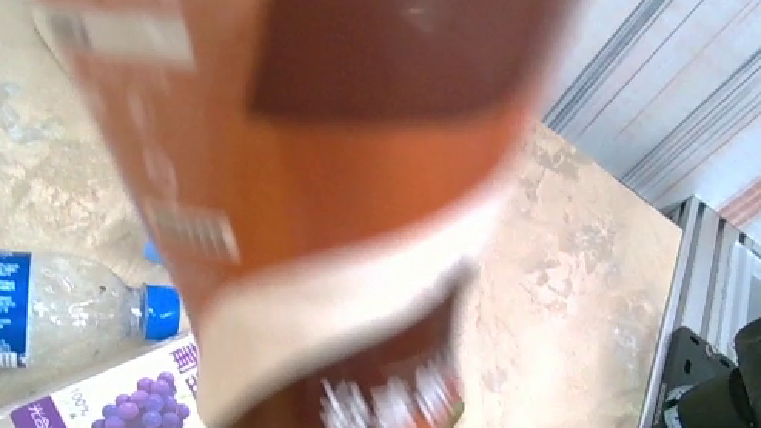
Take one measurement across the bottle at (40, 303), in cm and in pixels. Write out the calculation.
Real size ≈ 5.3 cm
Opposite edges: (40, 254), (40, 362)
Apparent size = 362 - 254 = 108 px
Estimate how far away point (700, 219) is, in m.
0.66
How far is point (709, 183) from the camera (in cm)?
66.8
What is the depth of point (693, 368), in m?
0.52
